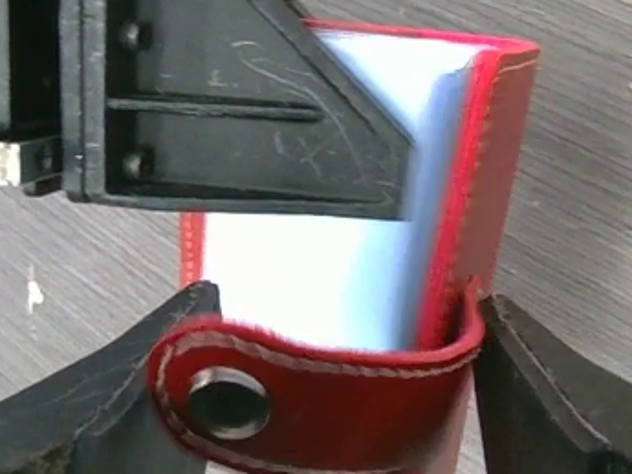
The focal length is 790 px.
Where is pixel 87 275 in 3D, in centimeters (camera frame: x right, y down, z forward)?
(-10.5, 1.8, 37.3)

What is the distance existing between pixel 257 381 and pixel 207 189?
84mm

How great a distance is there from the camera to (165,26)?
180 millimetres

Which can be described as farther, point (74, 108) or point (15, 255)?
point (15, 255)

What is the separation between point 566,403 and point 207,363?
46 mm

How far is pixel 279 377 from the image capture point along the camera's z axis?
10.7cm

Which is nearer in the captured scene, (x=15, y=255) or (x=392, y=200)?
(x=392, y=200)

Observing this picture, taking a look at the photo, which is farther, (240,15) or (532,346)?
(240,15)

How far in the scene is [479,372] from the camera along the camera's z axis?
14.2 centimetres

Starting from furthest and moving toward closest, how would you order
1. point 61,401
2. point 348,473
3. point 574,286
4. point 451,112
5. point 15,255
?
1. point 15,255
2. point 574,286
3. point 451,112
4. point 348,473
5. point 61,401

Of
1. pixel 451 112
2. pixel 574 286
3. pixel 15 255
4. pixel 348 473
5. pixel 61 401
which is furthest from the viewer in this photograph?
pixel 15 255

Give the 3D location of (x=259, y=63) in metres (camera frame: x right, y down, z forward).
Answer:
(-0.013, -0.039, 0.178)

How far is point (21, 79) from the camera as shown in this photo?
17.2 cm

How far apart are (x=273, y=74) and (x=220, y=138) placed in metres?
0.02

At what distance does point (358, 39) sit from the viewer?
0.17 meters

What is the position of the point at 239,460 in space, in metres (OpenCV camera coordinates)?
(-0.011, 0.031, 0.113)

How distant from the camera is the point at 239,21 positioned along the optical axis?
17.7 cm

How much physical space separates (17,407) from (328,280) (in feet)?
0.31

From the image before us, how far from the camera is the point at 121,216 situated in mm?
369

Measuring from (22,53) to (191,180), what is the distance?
4.5 cm

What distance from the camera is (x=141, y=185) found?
0.605 ft

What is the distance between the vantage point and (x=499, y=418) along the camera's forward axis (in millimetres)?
123
